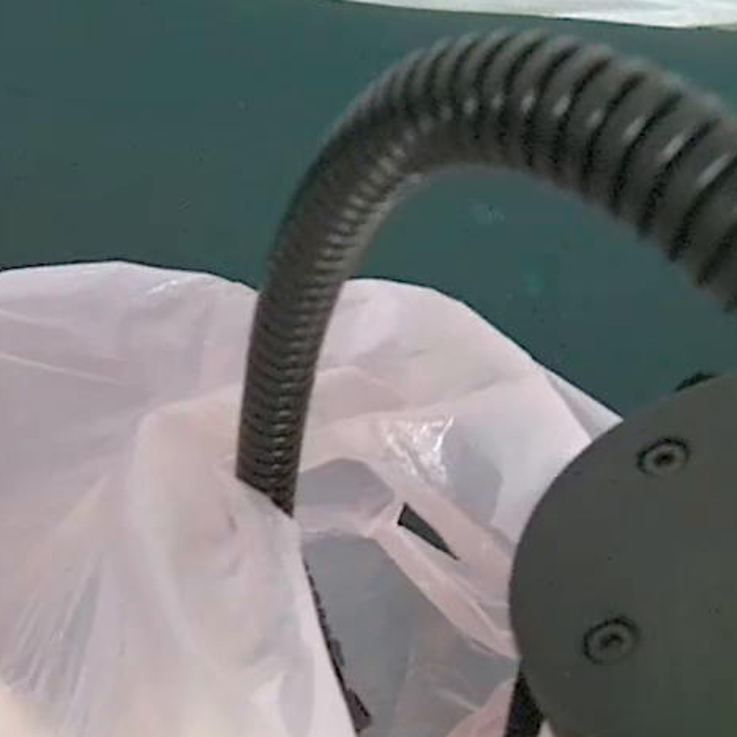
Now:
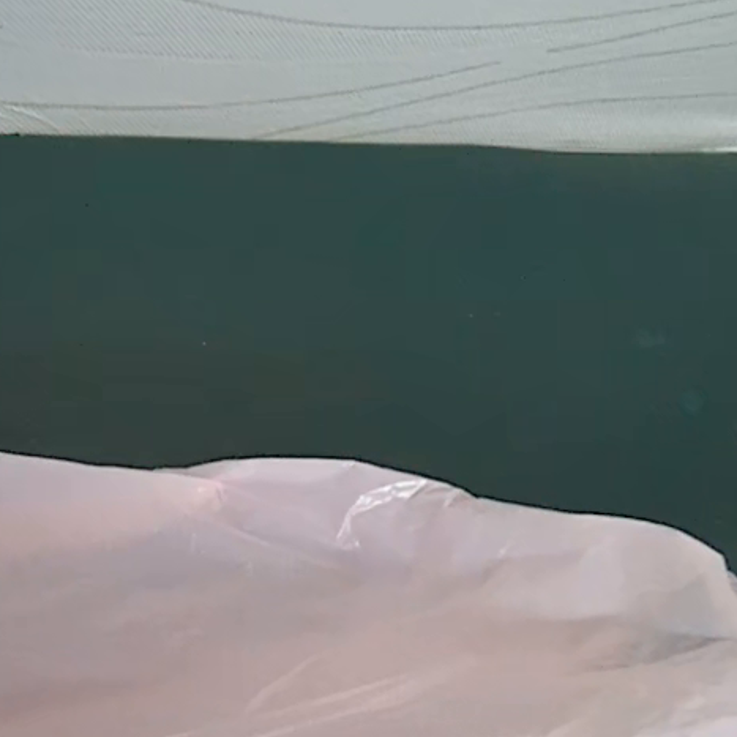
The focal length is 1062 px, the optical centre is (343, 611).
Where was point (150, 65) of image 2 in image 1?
out of view
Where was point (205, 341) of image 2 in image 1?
out of view
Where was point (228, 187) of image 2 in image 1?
[6, 26]
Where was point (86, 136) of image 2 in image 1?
out of view
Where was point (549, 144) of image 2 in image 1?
out of view
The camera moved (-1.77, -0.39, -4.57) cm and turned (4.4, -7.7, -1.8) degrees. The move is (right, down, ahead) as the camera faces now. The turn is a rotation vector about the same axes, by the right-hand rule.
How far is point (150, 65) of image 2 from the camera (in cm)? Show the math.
Same point in image 1: out of view, so can't triangulate
Depth by eye ≈ 51.9 cm
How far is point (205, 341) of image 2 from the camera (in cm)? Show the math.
Same point in image 1: out of view, so can't triangulate
Depth by eye ≈ 50.4 cm
